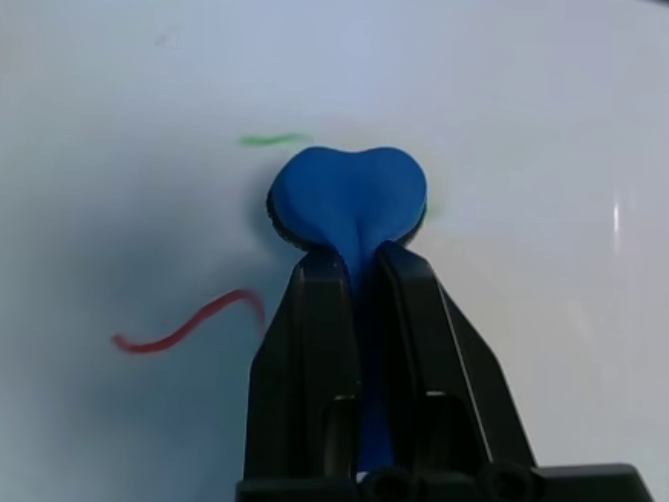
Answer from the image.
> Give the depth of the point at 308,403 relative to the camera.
3.3in
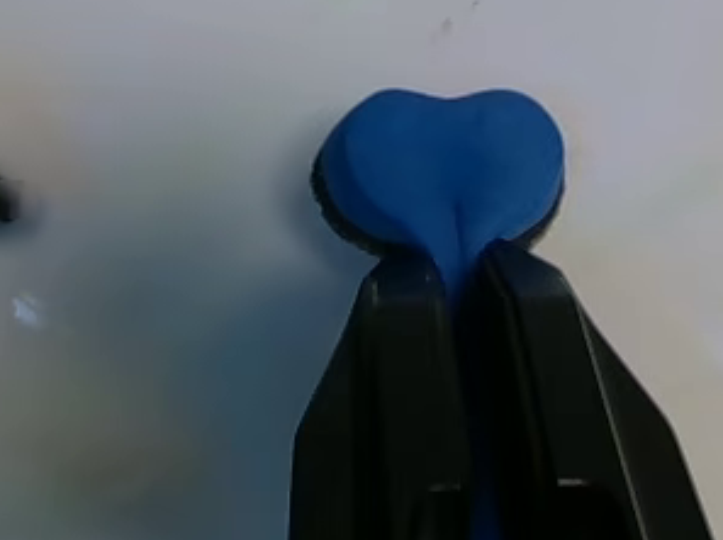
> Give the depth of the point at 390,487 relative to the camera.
3.3in
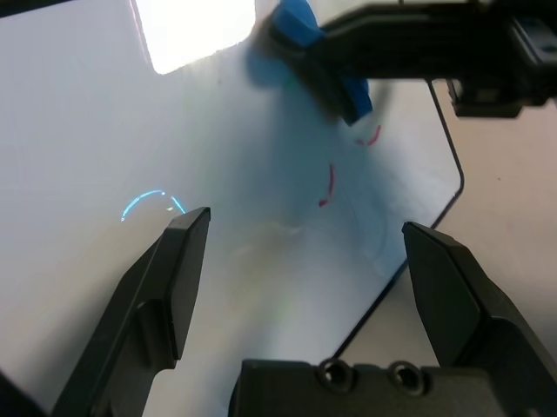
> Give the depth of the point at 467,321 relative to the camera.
3.3in
